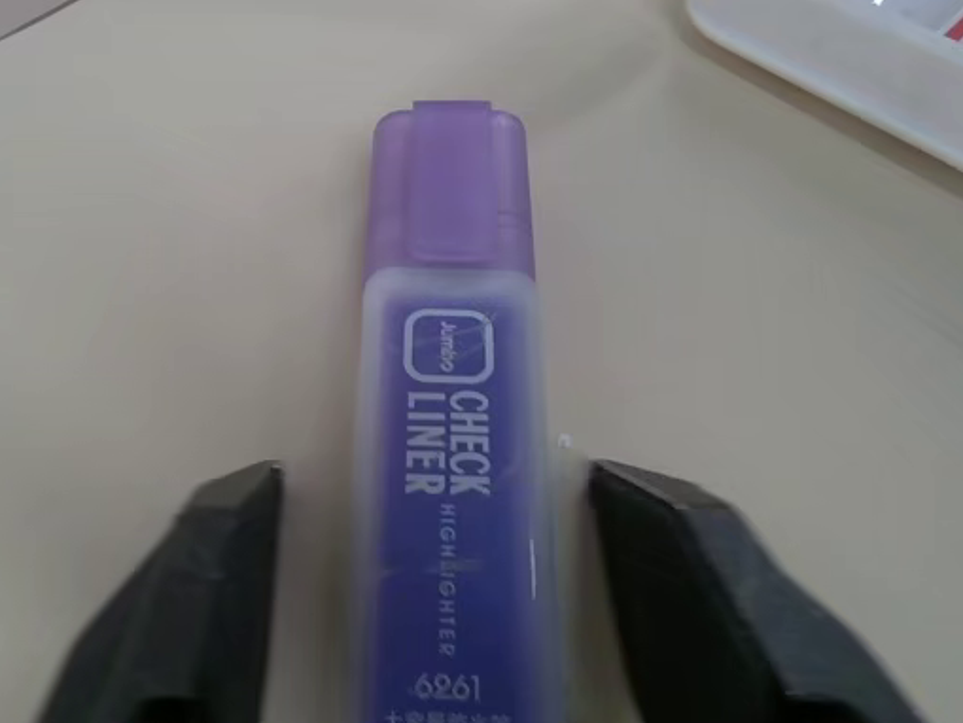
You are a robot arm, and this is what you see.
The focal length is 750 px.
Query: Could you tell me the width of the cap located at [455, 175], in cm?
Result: Approximately 2.5 cm.
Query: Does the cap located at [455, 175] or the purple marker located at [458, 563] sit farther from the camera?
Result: Farther: the cap
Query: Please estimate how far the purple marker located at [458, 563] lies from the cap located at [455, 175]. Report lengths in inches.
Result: 2.5 in or so.
